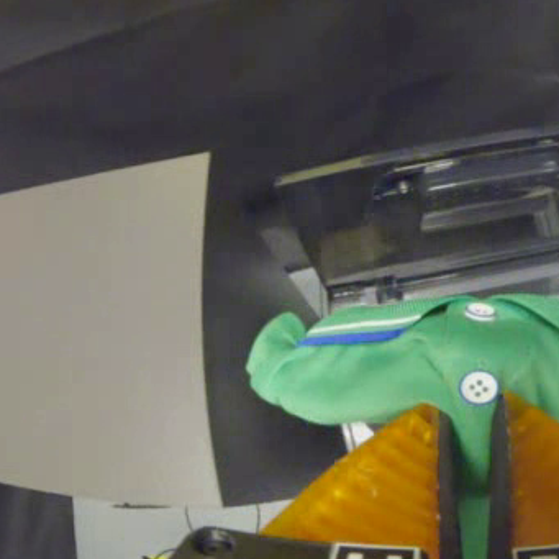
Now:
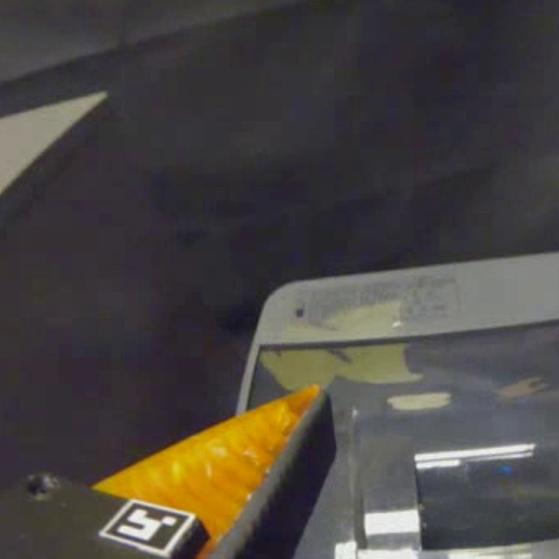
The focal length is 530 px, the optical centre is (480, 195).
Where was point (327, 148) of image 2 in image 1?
[313, 83]
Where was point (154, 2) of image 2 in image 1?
out of view
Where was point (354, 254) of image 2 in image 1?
[334, 157]
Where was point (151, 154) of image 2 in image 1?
[159, 105]
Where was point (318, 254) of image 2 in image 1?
[294, 155]
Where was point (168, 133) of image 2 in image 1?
[173, 87]
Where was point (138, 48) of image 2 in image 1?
[141, 25]
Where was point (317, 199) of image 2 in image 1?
[304, 120]
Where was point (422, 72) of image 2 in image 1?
[394, 21]
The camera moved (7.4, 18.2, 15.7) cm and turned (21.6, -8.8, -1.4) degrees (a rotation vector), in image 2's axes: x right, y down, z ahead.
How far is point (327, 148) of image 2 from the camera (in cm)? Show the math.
In image 1: (313, 83)
Lens distortion: too large to triangulate
Estimated depth ≈ 71.4 cm
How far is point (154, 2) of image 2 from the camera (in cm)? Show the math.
In image 1: out of view, so can't triangulate
Estimated depth ≈ 51.1 cm
